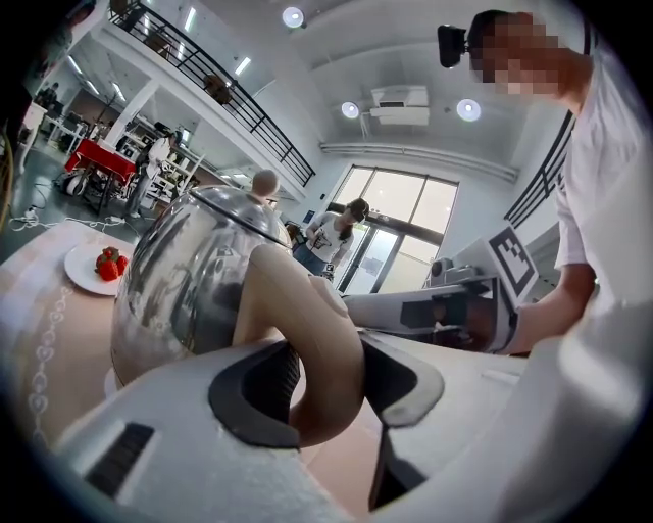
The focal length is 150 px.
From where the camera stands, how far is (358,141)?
175.13 inches

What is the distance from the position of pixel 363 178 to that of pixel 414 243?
270.7 centimetres

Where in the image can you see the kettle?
(194,286)

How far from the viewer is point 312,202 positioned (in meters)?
4.95

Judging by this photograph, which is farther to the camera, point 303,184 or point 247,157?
point 303,184

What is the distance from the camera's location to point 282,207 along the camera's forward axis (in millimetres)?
5569

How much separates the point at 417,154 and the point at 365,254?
125.27 inches

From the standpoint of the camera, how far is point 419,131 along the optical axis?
341.1 centimetres

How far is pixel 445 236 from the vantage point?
3003mm

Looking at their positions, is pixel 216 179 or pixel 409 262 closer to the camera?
pixel 409 262

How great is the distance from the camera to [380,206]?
4.13 m

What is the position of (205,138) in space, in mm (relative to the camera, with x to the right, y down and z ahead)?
(-3558, -3531, 3094)

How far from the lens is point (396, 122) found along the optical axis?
316.2 cm

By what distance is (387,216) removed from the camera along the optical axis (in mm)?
3919

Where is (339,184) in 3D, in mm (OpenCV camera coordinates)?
(386, -2454, 4755)

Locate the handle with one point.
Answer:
[316,346]

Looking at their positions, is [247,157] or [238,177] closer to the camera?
[247,157]

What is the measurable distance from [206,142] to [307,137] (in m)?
3.32

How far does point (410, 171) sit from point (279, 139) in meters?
3.99
